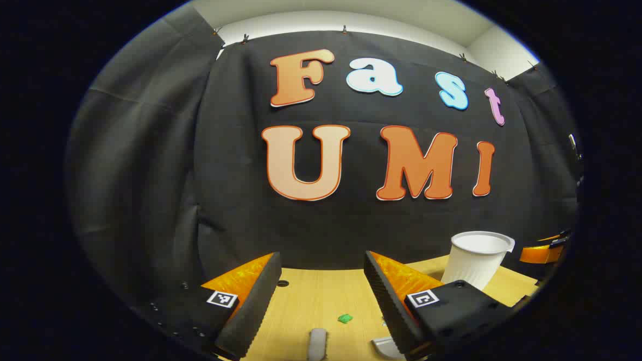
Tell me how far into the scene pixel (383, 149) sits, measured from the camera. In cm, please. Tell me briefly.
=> 56.5 centimetres from the camera.
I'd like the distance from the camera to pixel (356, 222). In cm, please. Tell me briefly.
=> Pixel (356, 222) sits about 59.4 centimetres away.
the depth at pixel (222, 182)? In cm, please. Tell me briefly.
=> Estimated at 56.2 centimetres.
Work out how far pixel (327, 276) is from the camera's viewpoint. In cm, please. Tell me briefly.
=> Somewhere near 61.1 centimetres.
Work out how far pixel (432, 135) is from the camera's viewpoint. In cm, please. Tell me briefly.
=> Pixel (432, 135) sits about 53.8 centimetres away.
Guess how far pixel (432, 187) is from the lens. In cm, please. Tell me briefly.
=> About 56.0 centimetres from the camera.
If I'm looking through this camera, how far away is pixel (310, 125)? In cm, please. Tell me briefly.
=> I'd say 57.6 centimetres.
